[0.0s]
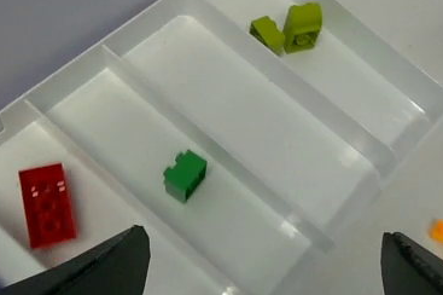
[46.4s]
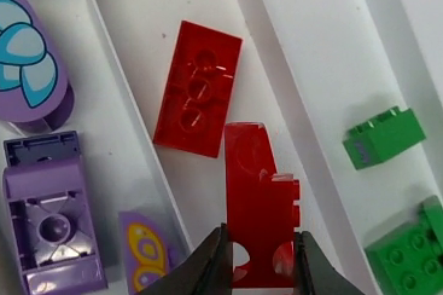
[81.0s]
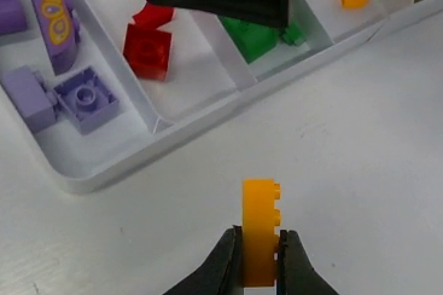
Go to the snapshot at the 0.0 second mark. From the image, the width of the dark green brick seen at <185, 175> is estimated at 2.6 cm.
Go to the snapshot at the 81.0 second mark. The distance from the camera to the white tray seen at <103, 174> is 30.1 cm.
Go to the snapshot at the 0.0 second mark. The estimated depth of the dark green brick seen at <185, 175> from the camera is 37.6 cm.
